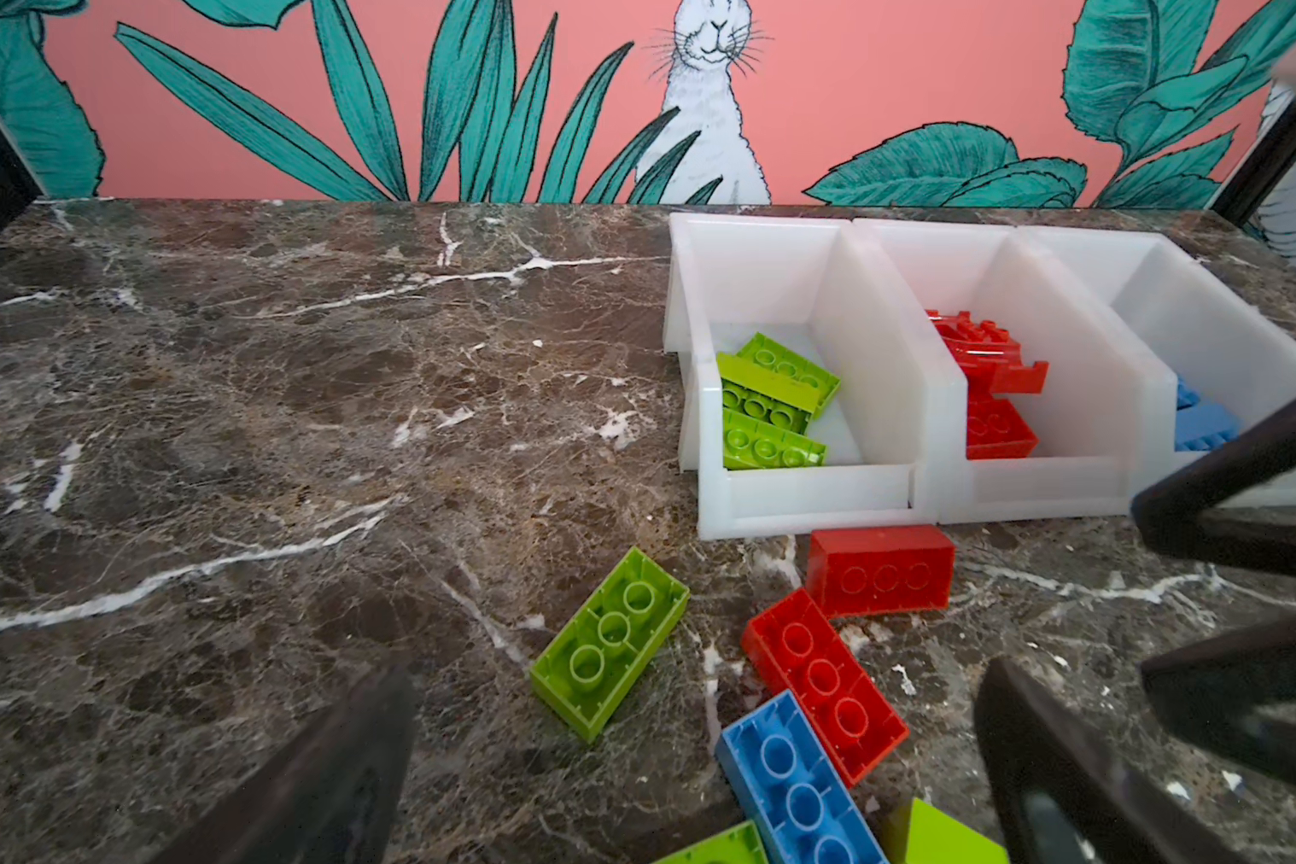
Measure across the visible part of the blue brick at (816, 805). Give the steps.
True size ~ 3.4 cm
Edges: (763, 837), (846, 789)
Size in the image = sqrt((846 - 763)**2 + (837 - 789)**2) = 96 px
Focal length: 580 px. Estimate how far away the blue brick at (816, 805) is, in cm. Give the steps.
Depth = focal length * true size / size in the image = 580 * 3.4 / 96 = 20.5 cm
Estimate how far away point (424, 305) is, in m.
0.390
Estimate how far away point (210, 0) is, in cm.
39.7
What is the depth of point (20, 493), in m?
0.267
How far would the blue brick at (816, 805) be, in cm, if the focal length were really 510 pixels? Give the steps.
Depth = focal length * true size / size in the image = 510 * 3.4 / 96 = 18.1 cm
